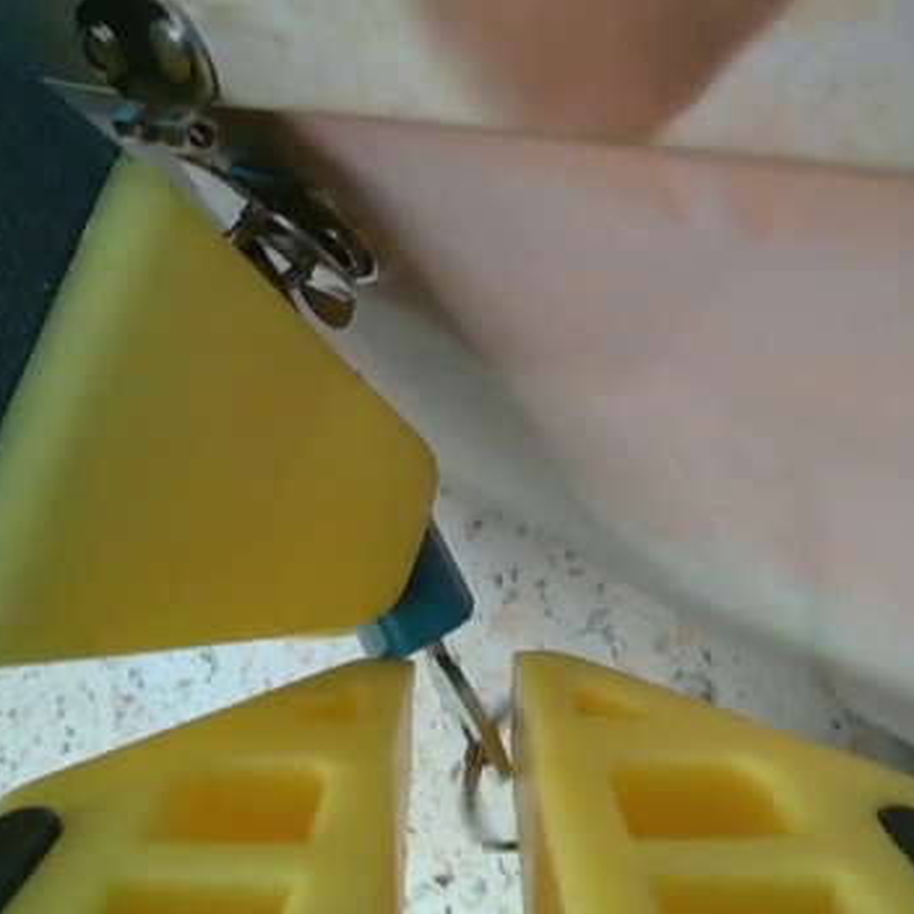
In the camera on the hand, the padlock located at (423,592) is how much up or down from the gripper center line?
-> Up by 1.3 cm.
Give the lateral move that would center the gripper on the padlock located at (423,592).
-> Left by 0.3 cm.
